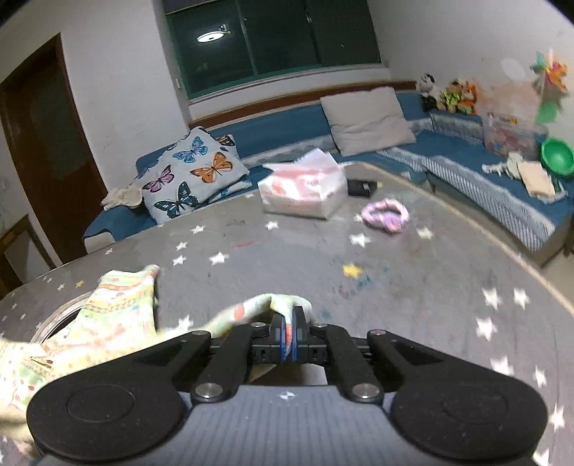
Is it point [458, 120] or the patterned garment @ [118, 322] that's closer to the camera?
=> The patterned garment @ [118, 322], it seems.
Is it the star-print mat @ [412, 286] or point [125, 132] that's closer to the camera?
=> The star-print mat @ [412, 286], it seems.
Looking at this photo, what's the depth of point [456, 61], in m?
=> 1.310 m.
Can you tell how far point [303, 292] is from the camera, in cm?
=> Approximately 27.3 cm.
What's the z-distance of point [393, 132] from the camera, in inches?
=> Its depth is about 63.2 in.
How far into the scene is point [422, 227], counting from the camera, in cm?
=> Close to 31.6 cm.
